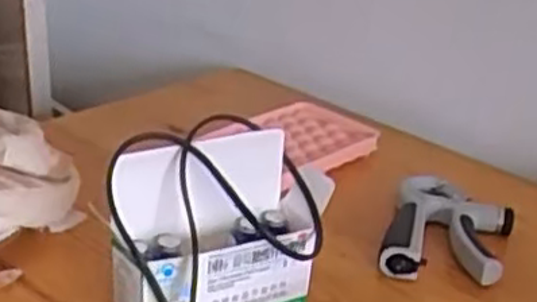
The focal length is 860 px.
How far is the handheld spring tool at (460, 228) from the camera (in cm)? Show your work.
Edge pixels: (380, 246), (503, 273)
Physical size parallel to the image plane ≈ 9.9 cm
Size in pixels = √((503 - 380)² + (273 - 246)²) = 126 px
Distance from the camera = focal length · physical size / size in pixels = 860 · 9.9 / 126 = 67.6 cm
